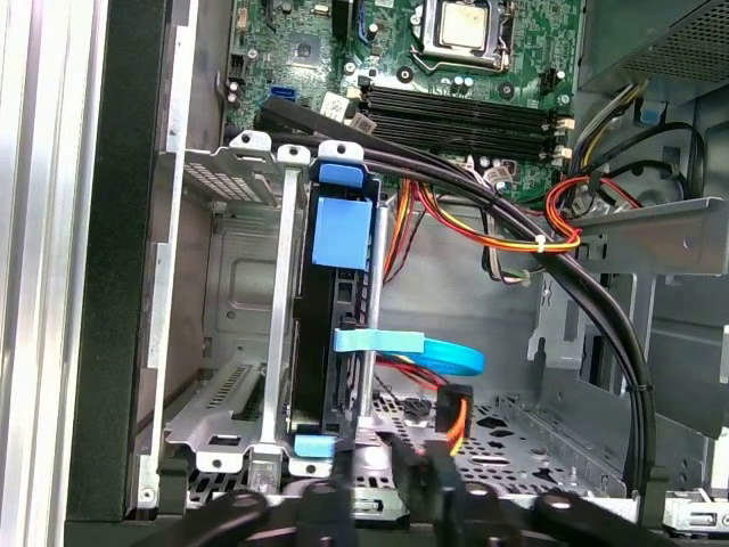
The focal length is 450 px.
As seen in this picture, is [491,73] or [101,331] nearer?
[101,331]

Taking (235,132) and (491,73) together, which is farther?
(491,73)

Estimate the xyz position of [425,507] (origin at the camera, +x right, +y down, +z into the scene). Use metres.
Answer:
(0.017, 0.065, 0.127)

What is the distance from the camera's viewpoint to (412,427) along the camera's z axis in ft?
0.899

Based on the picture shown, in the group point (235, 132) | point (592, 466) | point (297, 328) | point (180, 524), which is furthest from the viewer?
point (235, 132)

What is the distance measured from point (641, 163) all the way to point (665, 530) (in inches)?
10.44

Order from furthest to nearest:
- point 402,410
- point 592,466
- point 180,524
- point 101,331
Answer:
1. point 402,410
2. point 592,466
3. point 101,331
4. point 180,524

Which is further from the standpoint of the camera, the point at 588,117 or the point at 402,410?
the point at 588,117

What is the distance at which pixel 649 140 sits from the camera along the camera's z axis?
1.139ft

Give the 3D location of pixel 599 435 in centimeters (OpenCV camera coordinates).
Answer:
(14.0, 9.3, 26.6)

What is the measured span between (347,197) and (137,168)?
0.075 m

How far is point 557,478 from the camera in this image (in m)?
0.221

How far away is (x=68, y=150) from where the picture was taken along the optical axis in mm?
311

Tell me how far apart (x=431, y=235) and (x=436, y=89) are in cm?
10.4

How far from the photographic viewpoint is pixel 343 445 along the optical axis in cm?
17.8

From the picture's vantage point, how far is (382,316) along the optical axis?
33.5 centimetres

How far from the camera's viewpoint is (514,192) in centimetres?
32.8

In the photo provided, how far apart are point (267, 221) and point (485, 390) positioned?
207 mm

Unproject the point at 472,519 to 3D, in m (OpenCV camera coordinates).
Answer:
(0.024, 0.054, 0.101)

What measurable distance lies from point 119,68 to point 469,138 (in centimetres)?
23.0

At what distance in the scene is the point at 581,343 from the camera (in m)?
0.289

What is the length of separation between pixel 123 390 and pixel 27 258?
0.227m

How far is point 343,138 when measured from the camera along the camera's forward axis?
0.801ft
